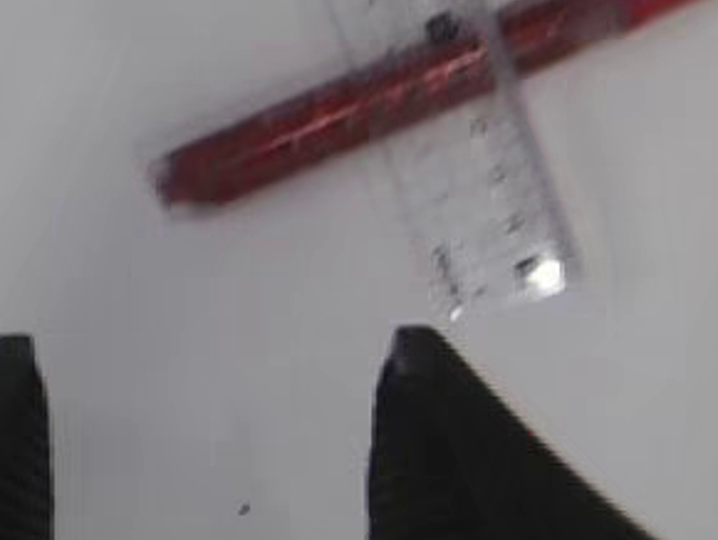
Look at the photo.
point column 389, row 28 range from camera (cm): 23.2
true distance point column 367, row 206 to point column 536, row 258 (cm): 3.5
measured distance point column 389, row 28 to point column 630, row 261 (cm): 7.3
